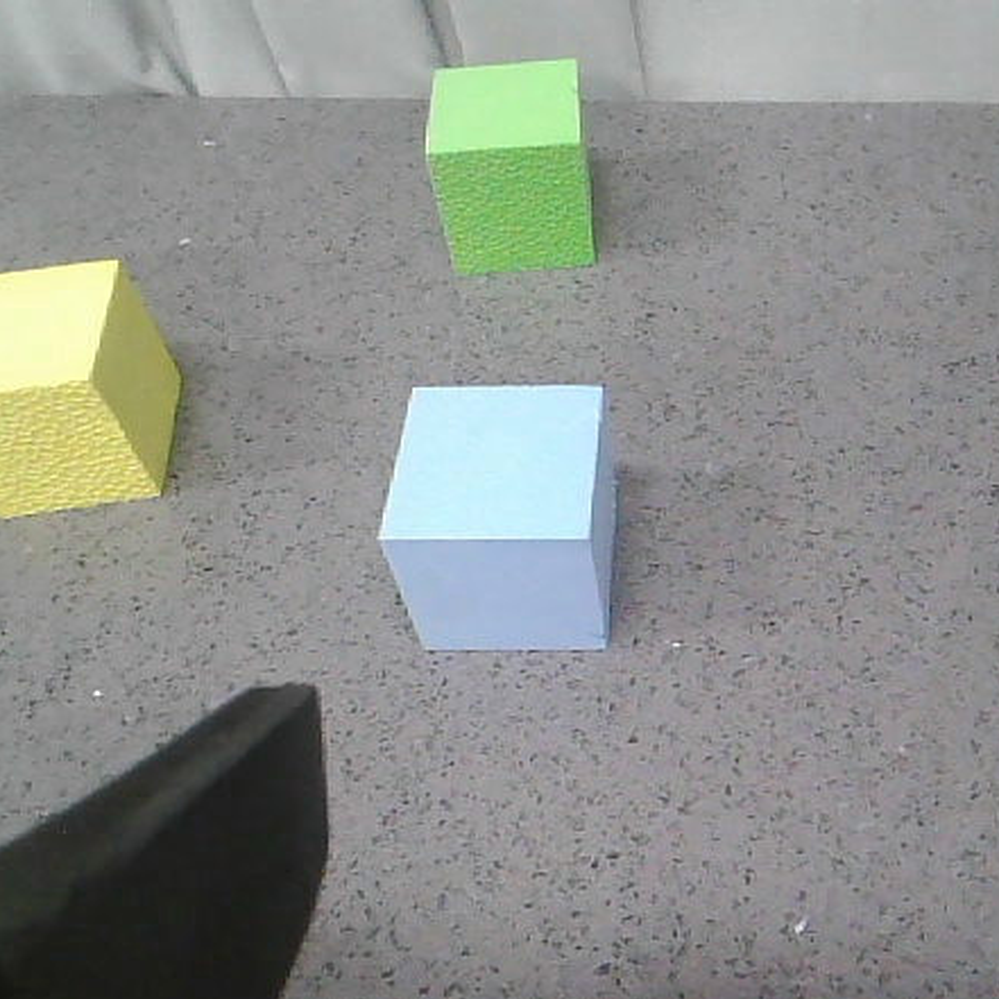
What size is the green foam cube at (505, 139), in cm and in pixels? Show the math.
True span ≈ 8.4 cm
Endpoints: (500, 64), (515, 267)
Span in pixels = sqrt((515 - 500)^2 + (267 - 64)^2) = 204 px
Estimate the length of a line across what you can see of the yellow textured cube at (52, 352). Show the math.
True span ≈ 8.3 cm
Endpoints: (42, 270), (72, 506)
Span in pixels = sqrt((72 - 42)^2 + (506 - 270)^2) = 238 px
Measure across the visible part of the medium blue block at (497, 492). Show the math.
True span ≈ 8.3 cm
Endpoints: (497, 388), (497, 649)
Span in pixels = 649 - 388 = 261 px
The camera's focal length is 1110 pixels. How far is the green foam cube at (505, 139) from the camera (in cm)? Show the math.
Depth = focal length * true span / span in pixels = 1110 * 8.4 / 204 = 45.7 cm
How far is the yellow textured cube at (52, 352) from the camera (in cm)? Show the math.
Depth = focal length * true span / span in pixels = 1110 * 8.3 / 238 = 38.7 cm
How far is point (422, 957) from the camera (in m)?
0.30
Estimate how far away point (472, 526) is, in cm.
31.3
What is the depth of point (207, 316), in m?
0.47
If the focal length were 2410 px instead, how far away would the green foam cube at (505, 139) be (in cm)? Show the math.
Depth = focal length * true span / span in pixels = 2410 * 8.4 / 204 = 99.2 cm
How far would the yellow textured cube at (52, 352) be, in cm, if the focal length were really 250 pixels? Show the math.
Depth = focal length * true span / span in pixels = 250 * 8.3 / 238 = 8.7 cm
